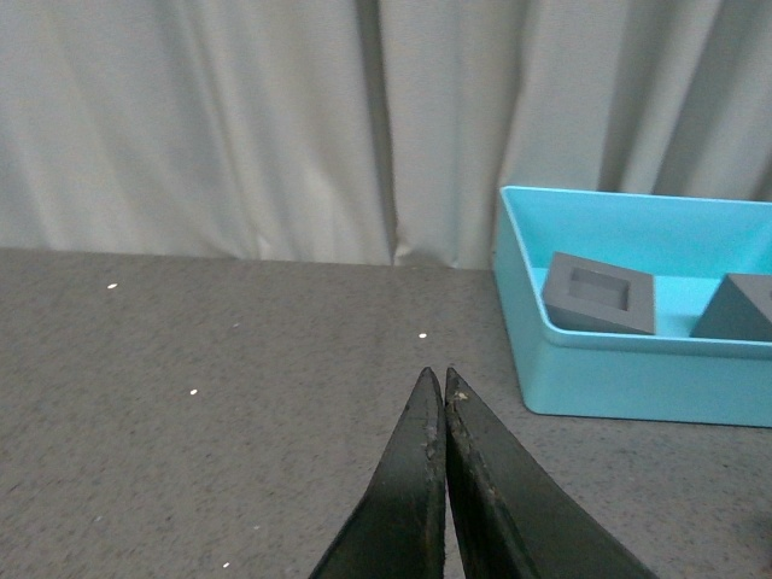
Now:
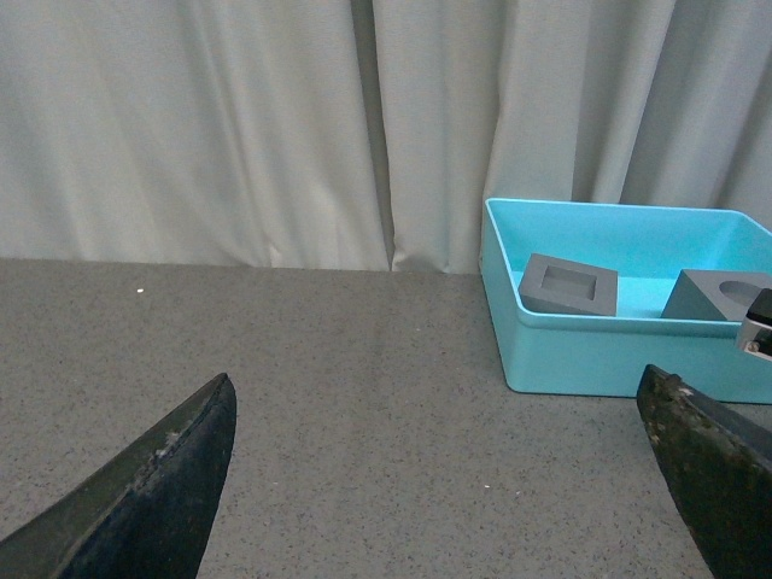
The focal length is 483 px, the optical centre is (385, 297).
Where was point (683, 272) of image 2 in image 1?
[727, 276]
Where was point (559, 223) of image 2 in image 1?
[582, 215]
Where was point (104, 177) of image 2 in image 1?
[69, 158]
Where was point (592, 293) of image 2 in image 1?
[626, 302]
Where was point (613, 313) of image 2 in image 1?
[650, 328]
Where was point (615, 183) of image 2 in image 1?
[648, 171]
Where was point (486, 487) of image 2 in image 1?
hidden
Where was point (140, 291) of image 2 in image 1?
[112, 286]
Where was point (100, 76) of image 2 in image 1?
[56, 39]
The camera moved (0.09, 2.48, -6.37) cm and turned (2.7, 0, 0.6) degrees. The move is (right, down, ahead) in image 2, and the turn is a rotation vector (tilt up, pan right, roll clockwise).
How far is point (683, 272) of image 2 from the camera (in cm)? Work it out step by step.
Match in image 1: (727, 276)
Lens distortion: small
With the camera's turn undone = (727, 276) rotated by (-2.7, 0, -0.6) degrees = (727, 295)
Parallax in x = 727 - 683 = 44 px
Pixels from centre = 727 - 385 = 342 px
Depth = (focal length × move right - pixels from centre × move ahead) / parallax = (483 × 0.09 - 342 × (-6.37)) / 44 = (43.47 - (-2178.54)) / 44 = 2222.01 / 44 = 50.5 cm
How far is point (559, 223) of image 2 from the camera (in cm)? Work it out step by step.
Match in image 1: (582, 215)
Lens distortion: small
With the camera's turn undone = (582, 215) rotated by (-2.7, 0, -0.6) degrees = (580, 236)
Parallax in x = 580 - 559 = 21 px
Pixels from centre = 580 - 385 = 195 px
Depth = (focal length × move right - pixels from centre × move ahead) / parallax = (483 × 0.09 - 195 × (-6.37)) / 21 = (43.47 - (-1242.15)) / 21 = 1285.62 / 21 = 61.2 cm
